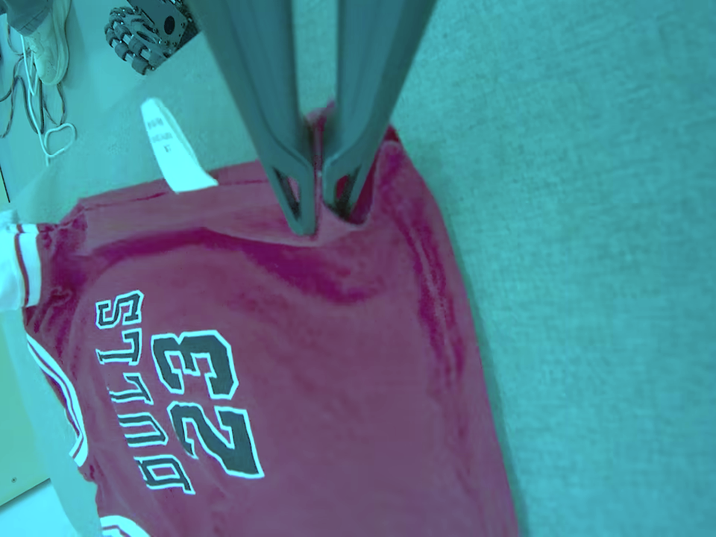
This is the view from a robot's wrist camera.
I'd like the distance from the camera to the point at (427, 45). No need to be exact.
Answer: About 0.13m
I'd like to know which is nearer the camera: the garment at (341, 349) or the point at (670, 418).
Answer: The point at (670, 418)
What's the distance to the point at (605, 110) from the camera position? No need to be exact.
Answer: About 0.11m
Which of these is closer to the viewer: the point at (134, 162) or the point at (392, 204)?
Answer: The point at (392, 204)
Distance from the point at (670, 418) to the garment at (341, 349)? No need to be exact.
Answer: About 0.11m
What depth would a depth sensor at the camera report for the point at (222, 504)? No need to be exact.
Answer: About 0.22m
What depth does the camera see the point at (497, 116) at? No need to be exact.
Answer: About 0.12m
